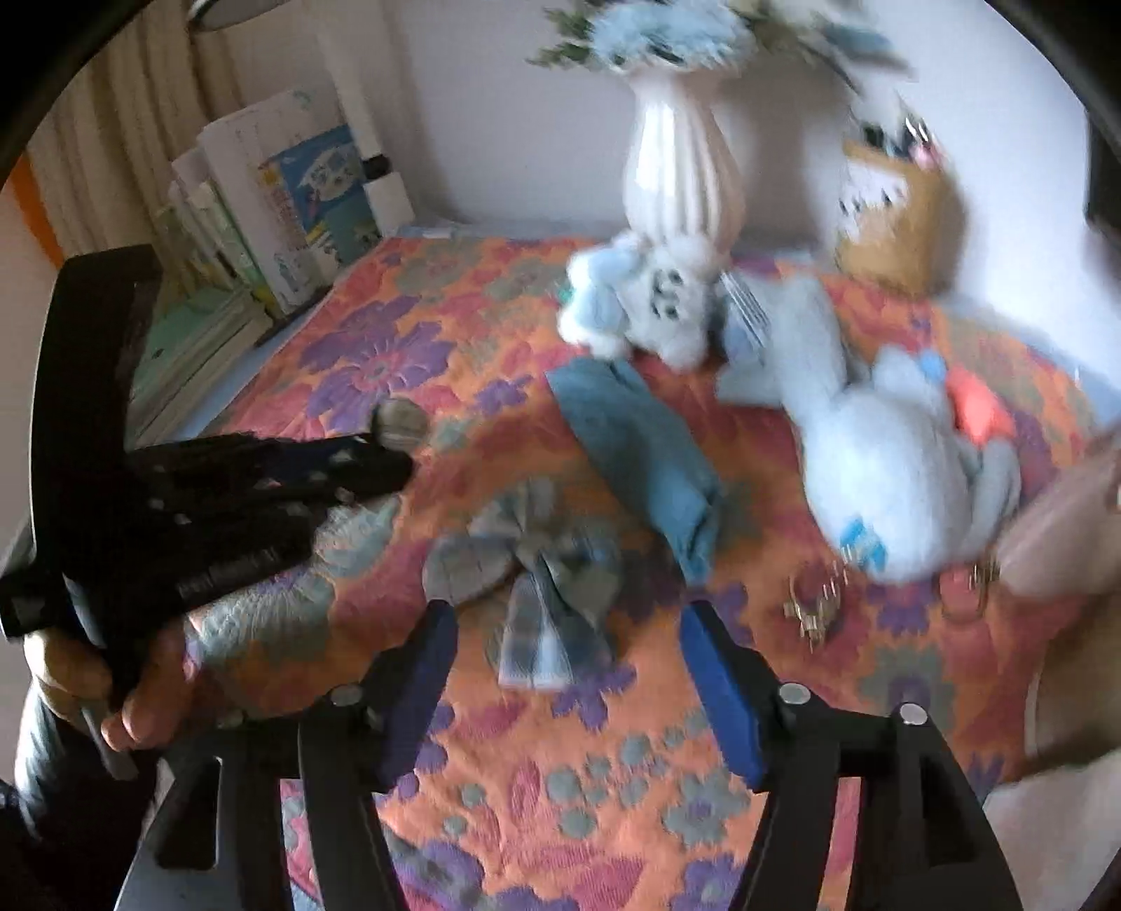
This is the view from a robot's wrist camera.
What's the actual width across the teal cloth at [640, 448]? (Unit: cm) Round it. That'd be about 4 cm.
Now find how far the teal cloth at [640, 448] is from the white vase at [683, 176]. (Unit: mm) Just about 212 mm.
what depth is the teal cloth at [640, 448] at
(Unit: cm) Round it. It's 16 cm away.
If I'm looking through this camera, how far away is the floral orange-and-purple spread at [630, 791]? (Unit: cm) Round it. The camera is 11 cm from the floral orange-and-purple spread at [630, 791].
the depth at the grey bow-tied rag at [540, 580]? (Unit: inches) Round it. It's roughly 6 in from the lens.
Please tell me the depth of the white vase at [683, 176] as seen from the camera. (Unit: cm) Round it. Roughly 22 cm from the viewpoint.
